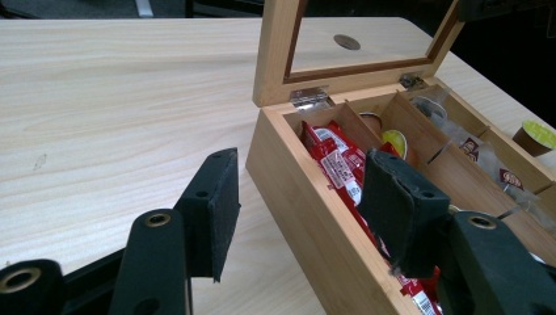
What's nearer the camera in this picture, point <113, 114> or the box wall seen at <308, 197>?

Pretty sure it's the box wall seen at <308, 197>.

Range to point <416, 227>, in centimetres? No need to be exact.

Around 7 centimetres.

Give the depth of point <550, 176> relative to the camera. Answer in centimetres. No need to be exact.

I'd estimate 25 centimetres.

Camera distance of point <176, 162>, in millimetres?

About 254 millimetres.

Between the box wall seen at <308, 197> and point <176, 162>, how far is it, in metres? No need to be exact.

Approximately 0.13 metres.

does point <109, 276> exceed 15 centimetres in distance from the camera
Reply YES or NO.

NO.

